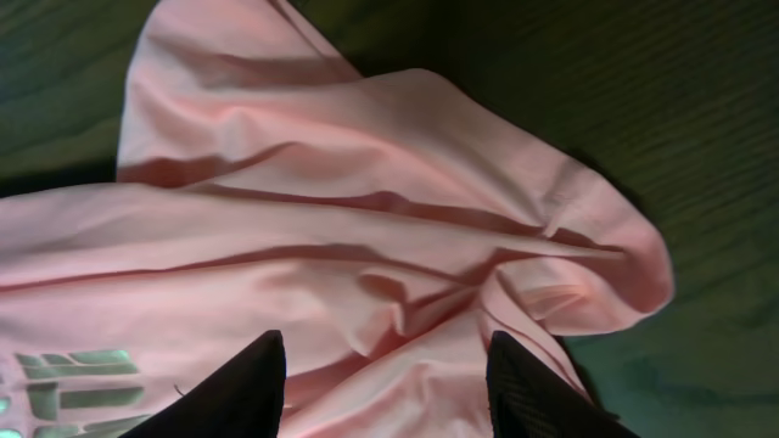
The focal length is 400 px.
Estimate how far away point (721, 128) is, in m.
0.159
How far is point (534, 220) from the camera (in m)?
0.173
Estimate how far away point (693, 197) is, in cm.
16.6
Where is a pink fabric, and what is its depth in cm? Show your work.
Pixel: (334, 208)
Opposite edges: (61, 189), (670, 270)
Apparent size = sqrt((670 - 61)^2 + (270 - 189)^2) = 614 px
Physical size ≈ 29.4 cm
Depth = focal length * physical size / apparent size = 400 * 29.4 / 614 = 19.2 cm
